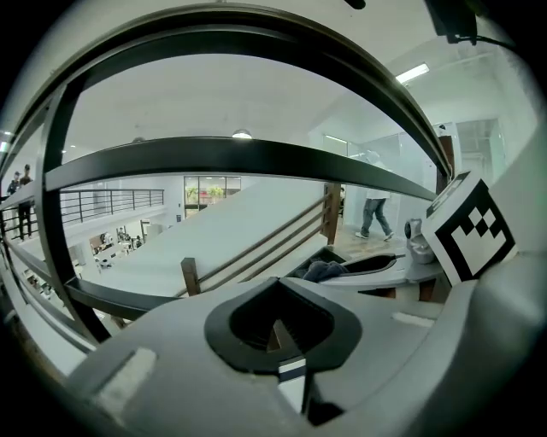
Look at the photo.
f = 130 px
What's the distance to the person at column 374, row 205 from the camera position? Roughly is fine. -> 2.5 m
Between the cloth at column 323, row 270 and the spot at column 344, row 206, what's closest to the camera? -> The cloth at column 323, row 270
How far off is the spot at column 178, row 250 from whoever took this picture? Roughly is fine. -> 1.4 m
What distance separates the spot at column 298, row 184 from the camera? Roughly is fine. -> 1.7 m
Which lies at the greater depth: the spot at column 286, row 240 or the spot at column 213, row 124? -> The spot at column 213, row 124
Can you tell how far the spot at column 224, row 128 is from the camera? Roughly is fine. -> 4.2 m
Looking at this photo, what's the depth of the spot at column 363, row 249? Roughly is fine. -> 1.7 m
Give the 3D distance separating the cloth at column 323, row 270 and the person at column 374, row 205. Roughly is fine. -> 3.2 m
